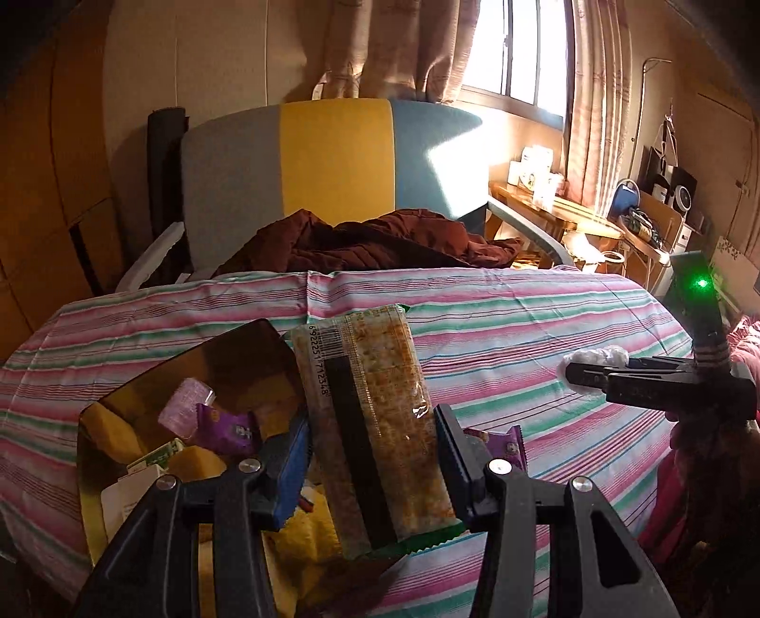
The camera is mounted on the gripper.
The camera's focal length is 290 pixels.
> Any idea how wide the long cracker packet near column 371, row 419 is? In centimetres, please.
Around 4.7 centimetres, I'd say.
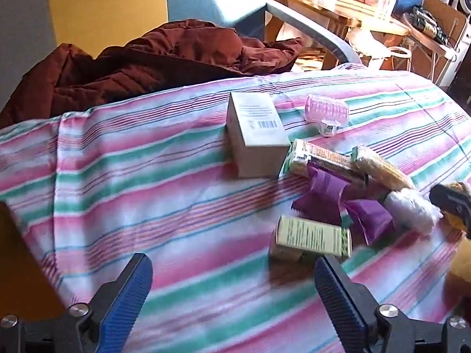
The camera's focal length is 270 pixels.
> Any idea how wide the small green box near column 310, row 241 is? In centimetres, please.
Around 3.7 centimetres, I'd say.
